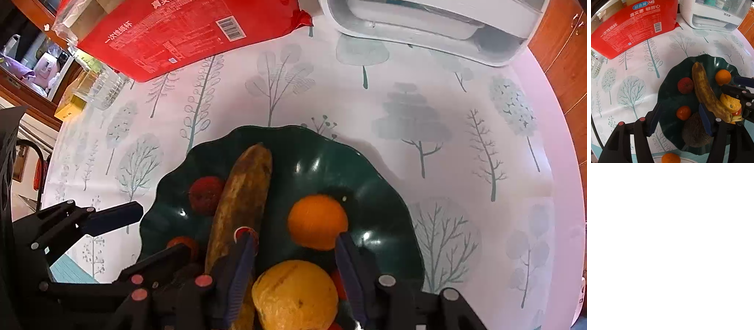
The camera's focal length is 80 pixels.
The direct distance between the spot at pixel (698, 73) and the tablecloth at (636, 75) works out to 156 millimetres.
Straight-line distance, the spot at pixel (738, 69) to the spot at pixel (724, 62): 83 millimetres.
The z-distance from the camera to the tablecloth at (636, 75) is 190 millimetres.
